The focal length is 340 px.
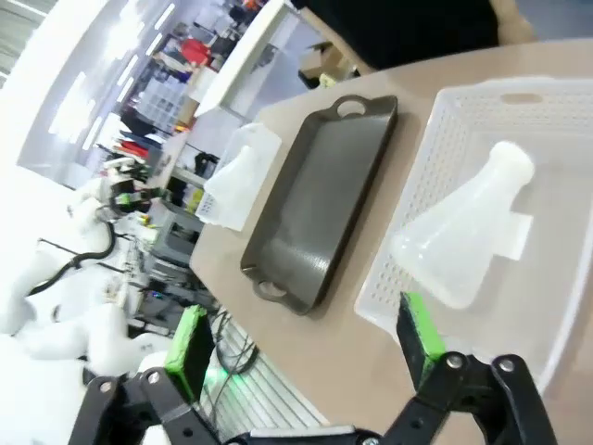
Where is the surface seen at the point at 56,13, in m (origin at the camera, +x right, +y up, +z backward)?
(-3.404, 3.083, -3.119)

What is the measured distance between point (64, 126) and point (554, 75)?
6046mm

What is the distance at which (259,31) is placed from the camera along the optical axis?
190.8 cm

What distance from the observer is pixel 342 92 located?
2.309 feet

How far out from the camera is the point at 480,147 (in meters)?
0.376

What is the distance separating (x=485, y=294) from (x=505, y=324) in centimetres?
4.0

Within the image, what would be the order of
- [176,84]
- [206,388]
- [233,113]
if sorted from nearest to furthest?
[206,388] → [233,113] → [176,84]

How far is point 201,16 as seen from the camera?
18.522 feet

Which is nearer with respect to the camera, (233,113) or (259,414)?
(259,414)

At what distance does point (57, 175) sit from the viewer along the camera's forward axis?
4.803 meters

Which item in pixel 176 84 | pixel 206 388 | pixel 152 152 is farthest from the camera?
pixel 176 84

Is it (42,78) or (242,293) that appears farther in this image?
(42,78)

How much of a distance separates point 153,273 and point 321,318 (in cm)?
228.5

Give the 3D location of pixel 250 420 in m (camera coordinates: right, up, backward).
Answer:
(-0.116, -0.474, -0.745)

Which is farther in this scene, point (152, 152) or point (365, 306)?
point (152, 152)

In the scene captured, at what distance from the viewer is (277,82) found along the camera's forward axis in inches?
156.10

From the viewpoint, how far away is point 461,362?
0.093m

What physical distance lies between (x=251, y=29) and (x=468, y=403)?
2656 mm

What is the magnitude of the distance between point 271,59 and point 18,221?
4.219 meters

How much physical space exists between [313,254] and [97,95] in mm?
6060

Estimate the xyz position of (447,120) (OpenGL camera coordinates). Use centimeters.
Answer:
(18.6, 13.5, -37.1)

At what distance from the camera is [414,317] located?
11.5 cm

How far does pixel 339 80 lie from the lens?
7.454ft
